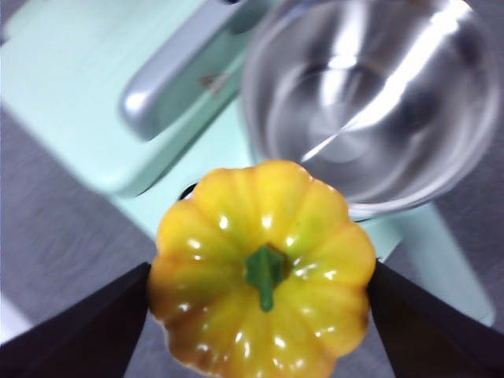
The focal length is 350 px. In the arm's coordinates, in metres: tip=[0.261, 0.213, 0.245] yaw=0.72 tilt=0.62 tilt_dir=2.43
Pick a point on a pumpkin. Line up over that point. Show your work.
Pumpkin: pixel (263, 267)
Going straight down, the gripper lands at: (261, 273)
Gap right in the picture ~ 0.003 m
Gap up in the picture ~ 0.002 m
Picture right, in the arm's axes = (cos(yaw), sin(yaw)) = (cos(0.72), sin(0.72)) = (0.752, 0.659)
Picture up, in the arm's axes = (-sin(yaw), cos(yaw)) = (-0.659, 0.752)
Move = gap right * picture right + gap up * picture up = 0.003 * (0.752, 0.659) + 0.002 * (-0.659, 0.752) = (0.001, 0.003) m
Target = tip + move = (0.261, 0.213) + (0.001, 0.003) = (0.262, 0.216) m
Length of the move = sqrt(0.001**2 + 0.003**2) = 0.003 m
Lined up to begin with (within 0.02 m)? 0.003 < 0.02, so yes
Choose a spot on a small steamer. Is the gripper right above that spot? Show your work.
Small steamer: pixel (371, 94)
Going straight down, the gripper lands at: (261, 273)
Gap right in the picture ~ 0.075 m
Gap up in the picture ~ 0.140 m
Picture right, in the arm's axes = (cos(yaw), sin(yaw)) = (cos(0.72), sin(0.72)) = (0.752, 0.659)
Picture up, in the arm's axes = (-sin(yaw), cos(yaw)) = (-0.659, 0.752)
Move = gap right * picture right + gap up * picture up = 0.075 * (0.752, 0.659) + 0.140 * (-0.659, 0.752) = (-0.036, 0.155) m
Target = tip + move = (0.261, 0.213) + (-0.036, 0.155) = (0.225, 0.368) m
Length of the move = sqrt((-0.036)**2 + 0.155**2) = 0.159 m
Lined up (within 0.02 m)? 0.159 >= 0.02, so no
